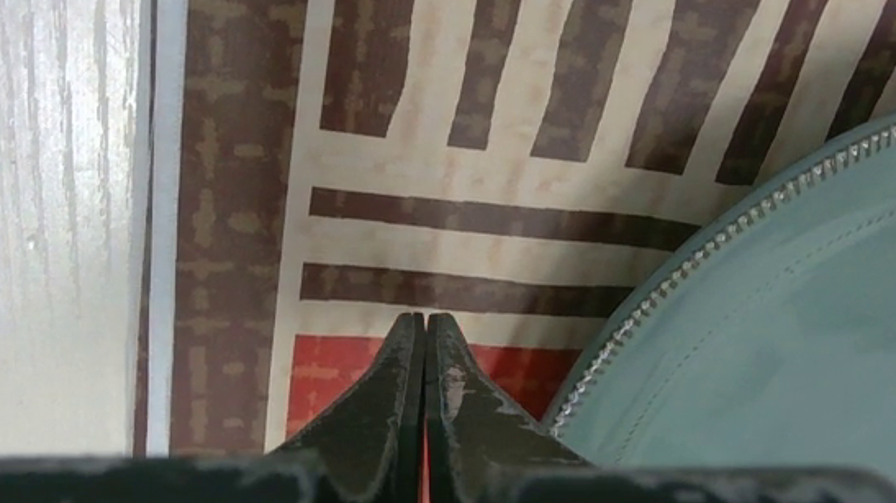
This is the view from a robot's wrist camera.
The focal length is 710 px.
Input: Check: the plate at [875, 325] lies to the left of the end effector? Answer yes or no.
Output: No
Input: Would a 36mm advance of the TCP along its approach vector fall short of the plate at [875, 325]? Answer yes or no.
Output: No
